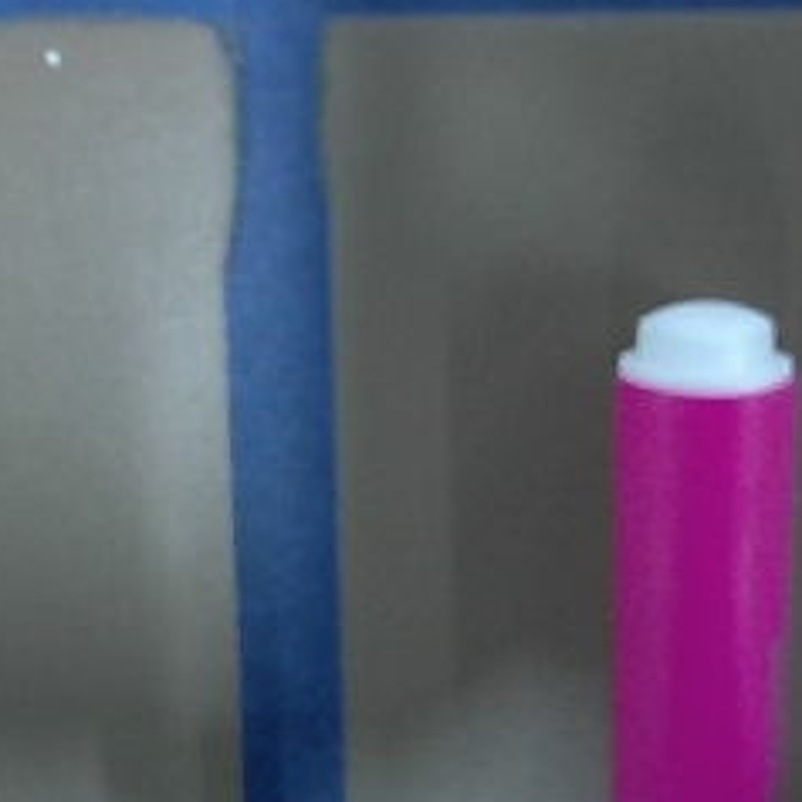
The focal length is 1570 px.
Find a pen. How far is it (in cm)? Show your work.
Location: (705, 729)
Edge pixels: (615, 732), (781, 733)
Size in pixels = sqrt((781 - 615)^2 + (733 - 732)^2) = 166 px
Physical size: about 1.5 cm
Depth = focal length * physical size / size in pixels = 1570 * 1.5 / 166 = 14.2 cm
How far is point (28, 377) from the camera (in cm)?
14.6
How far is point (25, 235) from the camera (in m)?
0.14
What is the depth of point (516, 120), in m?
0.14
